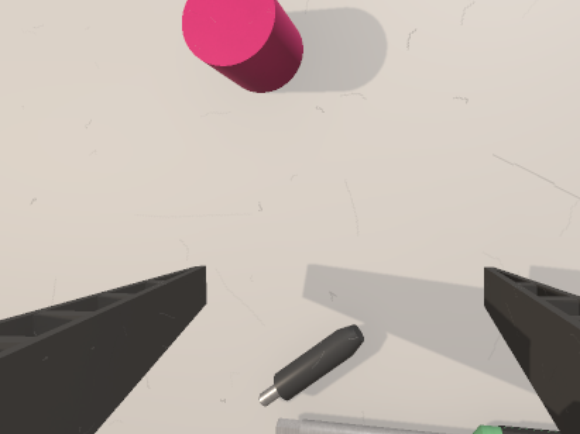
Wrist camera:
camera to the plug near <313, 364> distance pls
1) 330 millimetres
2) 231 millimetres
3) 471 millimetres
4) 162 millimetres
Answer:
4)
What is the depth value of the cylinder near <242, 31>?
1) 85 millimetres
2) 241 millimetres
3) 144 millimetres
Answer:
3)
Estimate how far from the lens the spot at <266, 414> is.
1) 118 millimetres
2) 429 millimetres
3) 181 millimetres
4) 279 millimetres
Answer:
3)
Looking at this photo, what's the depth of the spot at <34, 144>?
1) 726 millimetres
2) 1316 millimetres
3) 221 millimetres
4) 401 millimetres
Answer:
3)
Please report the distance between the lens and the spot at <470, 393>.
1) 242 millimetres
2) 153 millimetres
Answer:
2)
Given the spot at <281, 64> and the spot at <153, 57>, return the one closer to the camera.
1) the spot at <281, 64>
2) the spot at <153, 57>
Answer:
1)
